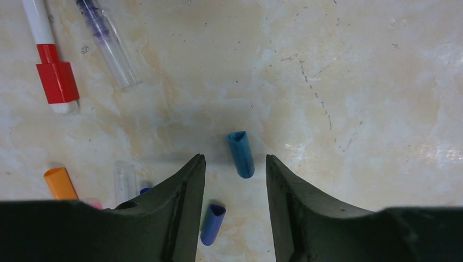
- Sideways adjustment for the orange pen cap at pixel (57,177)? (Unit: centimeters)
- 12.5 cm left
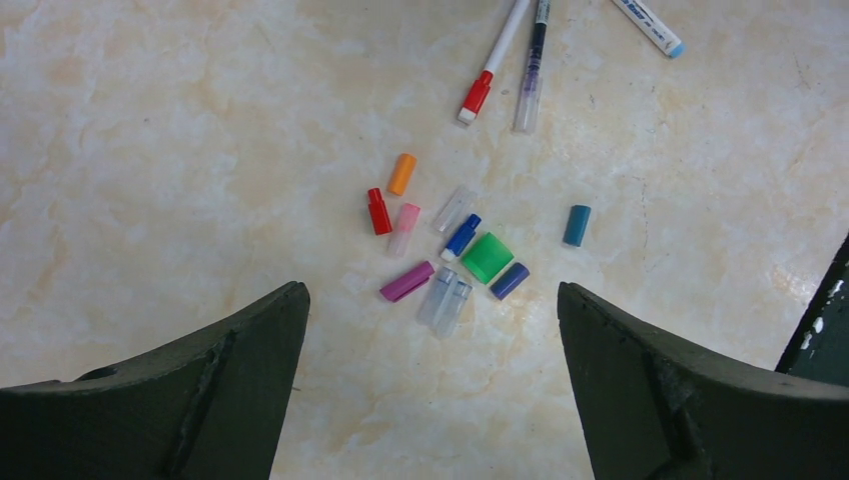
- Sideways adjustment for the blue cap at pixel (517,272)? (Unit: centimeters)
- 6.3 cm right
